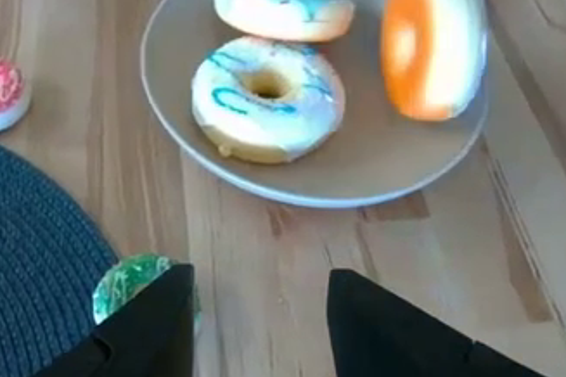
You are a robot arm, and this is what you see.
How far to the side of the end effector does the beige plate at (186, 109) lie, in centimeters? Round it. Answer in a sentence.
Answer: To be in line with the beige plate at (186, 109), the fingertips should slide 3 cm left.
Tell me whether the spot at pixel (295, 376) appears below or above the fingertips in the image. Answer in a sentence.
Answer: The spot at pixel (295, 376) appears below the fingertips in the image.
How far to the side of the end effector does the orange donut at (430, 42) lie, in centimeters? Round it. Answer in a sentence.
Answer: To be in line with the orange donut at (430, 42), the fingertips should slide 10 cm right.
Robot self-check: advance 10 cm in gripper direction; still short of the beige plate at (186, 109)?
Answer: yes
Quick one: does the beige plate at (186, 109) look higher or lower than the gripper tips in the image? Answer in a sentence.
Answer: The beige plate at (186, 109) is higher in the image.
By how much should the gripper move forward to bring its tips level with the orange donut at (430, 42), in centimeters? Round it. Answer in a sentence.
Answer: Along the gripper's pointing direction, the orange donut at (430, 42) lies ahead of the fingertips by 20 cm.
